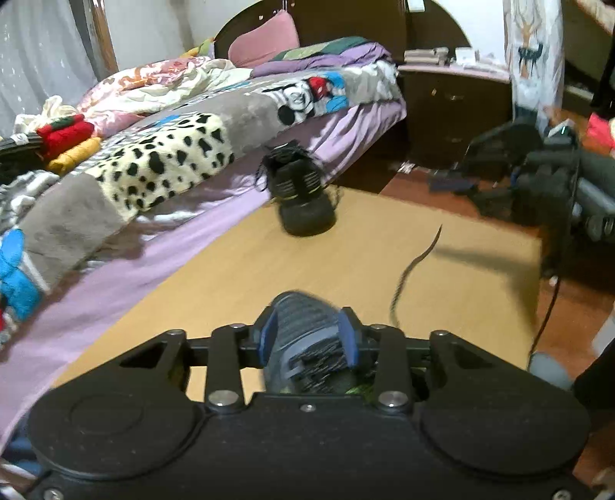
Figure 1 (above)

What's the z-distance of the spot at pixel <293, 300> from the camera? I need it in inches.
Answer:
11.1 inches
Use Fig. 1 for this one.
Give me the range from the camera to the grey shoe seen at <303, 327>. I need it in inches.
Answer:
9.7 inches
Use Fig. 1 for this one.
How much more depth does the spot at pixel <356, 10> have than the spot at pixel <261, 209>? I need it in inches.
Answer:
20.6 inches
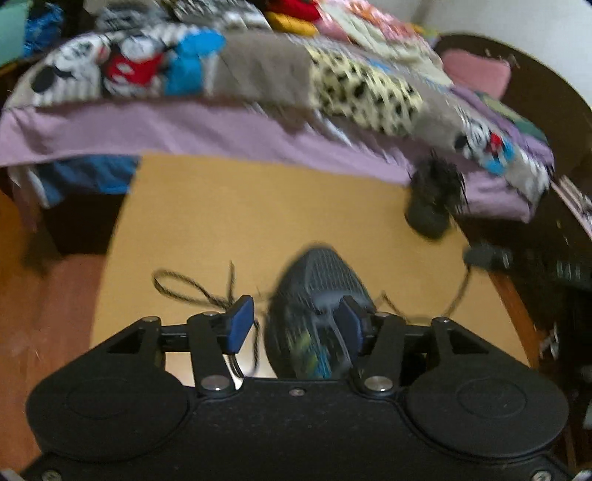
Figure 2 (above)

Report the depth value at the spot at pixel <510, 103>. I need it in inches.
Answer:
43.3 inches
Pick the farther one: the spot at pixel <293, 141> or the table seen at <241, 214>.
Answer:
the spot at pixel <293, 141>
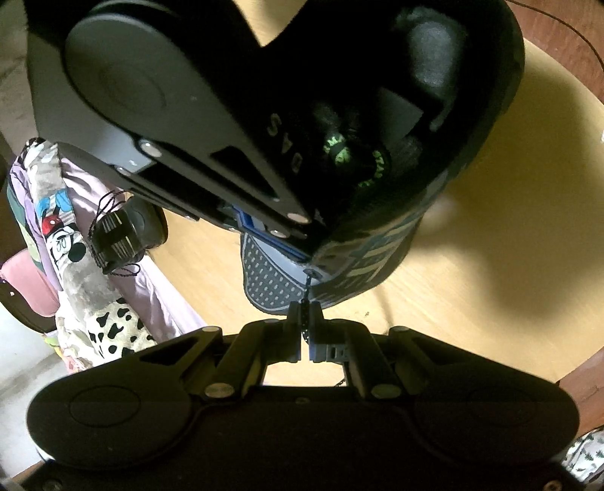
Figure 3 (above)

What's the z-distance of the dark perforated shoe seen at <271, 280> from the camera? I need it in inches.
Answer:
7.6 inches
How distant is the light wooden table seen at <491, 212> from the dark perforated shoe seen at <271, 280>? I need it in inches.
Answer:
6.0 inches
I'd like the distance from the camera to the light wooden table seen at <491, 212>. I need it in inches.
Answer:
5.7 inches
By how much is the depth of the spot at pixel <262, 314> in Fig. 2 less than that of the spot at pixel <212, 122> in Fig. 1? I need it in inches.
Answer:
9.9 inches
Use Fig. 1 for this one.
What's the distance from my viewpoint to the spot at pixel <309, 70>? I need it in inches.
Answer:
38.4 inches
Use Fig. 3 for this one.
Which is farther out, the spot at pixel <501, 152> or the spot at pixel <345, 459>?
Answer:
the spot at pixel <501, 152>
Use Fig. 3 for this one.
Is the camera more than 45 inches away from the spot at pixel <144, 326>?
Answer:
no
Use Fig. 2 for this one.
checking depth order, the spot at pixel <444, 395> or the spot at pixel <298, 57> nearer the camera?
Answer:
the spot at pixel <444, 395>
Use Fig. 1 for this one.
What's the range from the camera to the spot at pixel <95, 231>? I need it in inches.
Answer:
14.7 inches
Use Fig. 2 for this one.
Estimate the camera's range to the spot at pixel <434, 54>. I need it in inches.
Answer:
49.3 inches
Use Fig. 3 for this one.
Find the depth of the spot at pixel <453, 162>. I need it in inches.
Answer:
2.8 inches
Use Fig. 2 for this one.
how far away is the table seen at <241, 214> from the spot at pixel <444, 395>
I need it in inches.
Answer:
13.9 inches
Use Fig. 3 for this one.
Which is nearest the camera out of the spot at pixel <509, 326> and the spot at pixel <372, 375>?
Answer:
the spot at pixel <372, 375>
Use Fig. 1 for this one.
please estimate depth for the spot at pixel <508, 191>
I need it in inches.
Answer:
9.7 inches
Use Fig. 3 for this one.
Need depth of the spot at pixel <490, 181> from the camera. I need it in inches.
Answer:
5.4 inches
